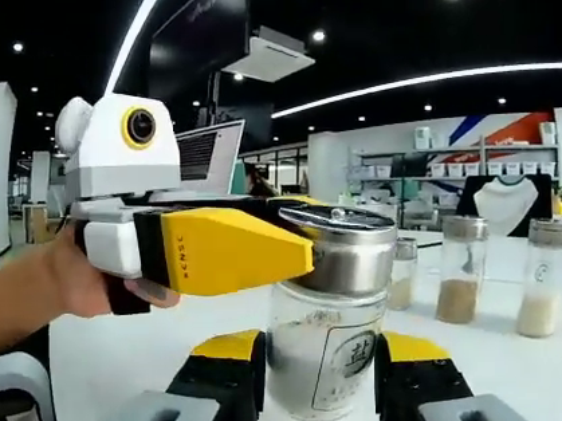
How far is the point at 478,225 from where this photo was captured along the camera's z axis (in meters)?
0.24

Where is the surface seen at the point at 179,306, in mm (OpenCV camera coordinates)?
(-138, 126, 345)

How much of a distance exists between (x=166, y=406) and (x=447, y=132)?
5.71 m

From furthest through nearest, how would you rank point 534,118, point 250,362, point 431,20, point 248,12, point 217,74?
point 534,118 → point 431,20 → point 217,74 → point 248,12 → point 250,362

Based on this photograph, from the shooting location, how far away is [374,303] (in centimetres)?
8.5

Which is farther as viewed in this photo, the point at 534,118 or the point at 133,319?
the point at 534,118

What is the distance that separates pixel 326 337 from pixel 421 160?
3.95 m

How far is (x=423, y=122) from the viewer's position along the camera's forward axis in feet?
16.06

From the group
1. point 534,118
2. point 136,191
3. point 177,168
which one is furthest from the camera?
point 534,118

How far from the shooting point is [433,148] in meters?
4.63

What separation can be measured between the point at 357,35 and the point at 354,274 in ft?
12.29

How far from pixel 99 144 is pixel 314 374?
15.4 cm

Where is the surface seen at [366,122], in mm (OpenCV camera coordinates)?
(1733, -1820, 5451)

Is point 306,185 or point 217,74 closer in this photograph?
point 217,74

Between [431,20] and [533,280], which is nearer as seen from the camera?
[533,280]

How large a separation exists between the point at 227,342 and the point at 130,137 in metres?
0.13

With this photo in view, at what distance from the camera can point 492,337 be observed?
20.7 centimetres

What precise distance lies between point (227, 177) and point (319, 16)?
291.1 centimetres

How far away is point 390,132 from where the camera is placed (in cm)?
518.6

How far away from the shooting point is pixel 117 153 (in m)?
0.14

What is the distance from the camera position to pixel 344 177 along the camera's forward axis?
5581mm

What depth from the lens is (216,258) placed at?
81 millimetres

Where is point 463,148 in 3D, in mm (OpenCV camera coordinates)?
(3203, -1122, 4194)
